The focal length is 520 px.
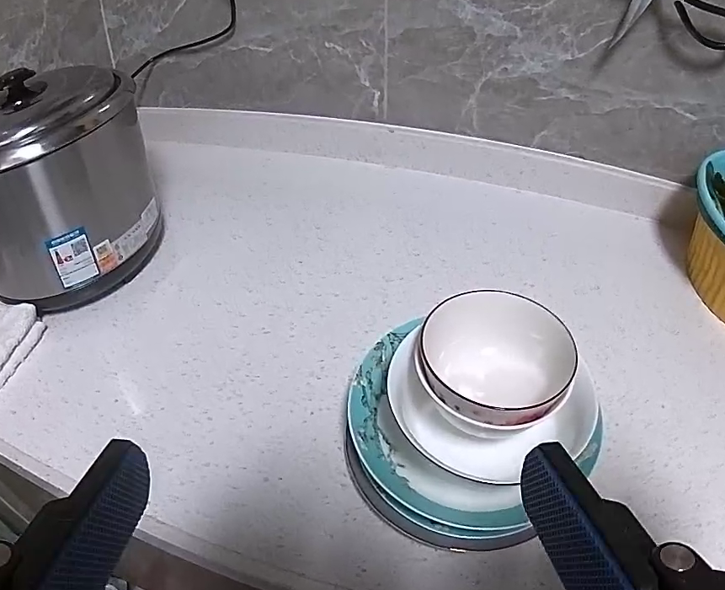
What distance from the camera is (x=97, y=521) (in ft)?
0.268

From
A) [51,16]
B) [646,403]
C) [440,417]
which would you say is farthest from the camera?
[51,16]

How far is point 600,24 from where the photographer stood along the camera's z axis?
1.836 ft

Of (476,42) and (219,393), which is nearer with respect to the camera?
(219,393)

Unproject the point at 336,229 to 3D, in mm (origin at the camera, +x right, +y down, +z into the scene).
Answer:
(-33, -82, 654)

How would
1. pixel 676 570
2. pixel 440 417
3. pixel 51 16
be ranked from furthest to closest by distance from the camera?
pixel 51 16
pixel 440 417
pixel 676 570

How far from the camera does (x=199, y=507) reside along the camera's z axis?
0.389 m

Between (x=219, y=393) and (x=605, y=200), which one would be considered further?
(x=605, y=200)

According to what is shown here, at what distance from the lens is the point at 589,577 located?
0.079 m

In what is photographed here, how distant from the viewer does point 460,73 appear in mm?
665

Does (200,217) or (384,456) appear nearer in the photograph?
(384,456)

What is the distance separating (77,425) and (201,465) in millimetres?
139

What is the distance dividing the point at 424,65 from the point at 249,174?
29.8 centimetres

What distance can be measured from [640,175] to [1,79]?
844mm

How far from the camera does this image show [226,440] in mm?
438

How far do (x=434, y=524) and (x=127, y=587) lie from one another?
3.432ft

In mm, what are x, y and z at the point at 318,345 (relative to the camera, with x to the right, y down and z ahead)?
(-43, 51, 518)

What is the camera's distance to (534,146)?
0.708 metres

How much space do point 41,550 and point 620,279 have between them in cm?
66.0

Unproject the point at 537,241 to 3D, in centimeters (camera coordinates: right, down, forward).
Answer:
(22.7, -7.0, 65.0)

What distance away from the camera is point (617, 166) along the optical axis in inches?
27.02

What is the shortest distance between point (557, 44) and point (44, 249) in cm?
66.5

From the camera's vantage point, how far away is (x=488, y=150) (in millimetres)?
720
